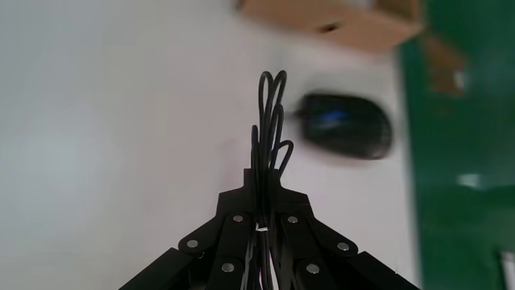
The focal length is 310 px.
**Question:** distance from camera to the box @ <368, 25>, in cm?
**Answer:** 28.9 centimetres

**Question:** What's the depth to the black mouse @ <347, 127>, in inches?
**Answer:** 11.0 inches

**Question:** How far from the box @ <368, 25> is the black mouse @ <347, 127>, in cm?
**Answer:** 10.1 centimetres

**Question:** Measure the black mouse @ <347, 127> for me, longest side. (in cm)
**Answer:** 9.2 centimetres

